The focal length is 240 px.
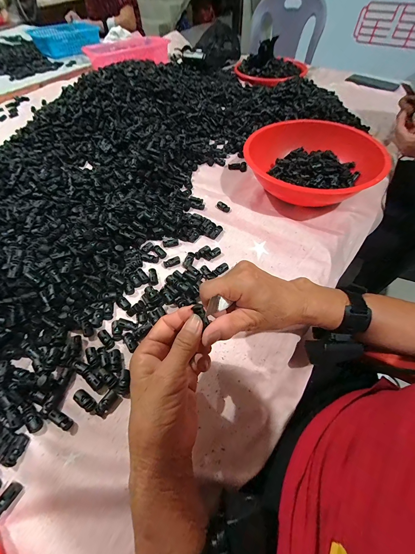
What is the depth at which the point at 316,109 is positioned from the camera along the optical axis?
542 mm

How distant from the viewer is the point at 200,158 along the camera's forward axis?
55.4 centimetres

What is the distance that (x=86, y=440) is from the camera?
0.260 meters

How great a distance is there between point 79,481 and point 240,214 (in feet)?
1.399

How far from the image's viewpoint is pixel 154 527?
16.9 centimetres

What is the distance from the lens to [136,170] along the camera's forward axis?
472 millimetres

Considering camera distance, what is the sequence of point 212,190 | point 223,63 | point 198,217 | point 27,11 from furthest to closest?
point 27,11
point 223,63
point 212,190
point 198,217

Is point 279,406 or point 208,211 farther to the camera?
point 208,211

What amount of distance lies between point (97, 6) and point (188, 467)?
1.893 m

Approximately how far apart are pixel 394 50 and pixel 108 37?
5.161 ft

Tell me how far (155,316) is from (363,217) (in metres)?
0.424

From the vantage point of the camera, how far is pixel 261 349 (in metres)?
0.313

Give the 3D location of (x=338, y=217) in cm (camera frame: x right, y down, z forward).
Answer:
(23.9, -10.9, 43.8)

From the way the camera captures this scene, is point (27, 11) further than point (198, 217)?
Yes

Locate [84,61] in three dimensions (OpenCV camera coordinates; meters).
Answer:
(-0.507, -0.885, 0.983)

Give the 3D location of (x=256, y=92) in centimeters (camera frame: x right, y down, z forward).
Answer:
(14.2, -53.6, 69.6)

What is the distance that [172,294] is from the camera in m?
0.353

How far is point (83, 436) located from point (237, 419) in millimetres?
172

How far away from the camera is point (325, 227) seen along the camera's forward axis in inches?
16.92

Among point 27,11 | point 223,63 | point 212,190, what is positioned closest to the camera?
point 212,190

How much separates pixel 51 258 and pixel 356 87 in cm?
95.2

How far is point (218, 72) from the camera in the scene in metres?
0.875

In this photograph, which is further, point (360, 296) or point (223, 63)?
point (223, 63)
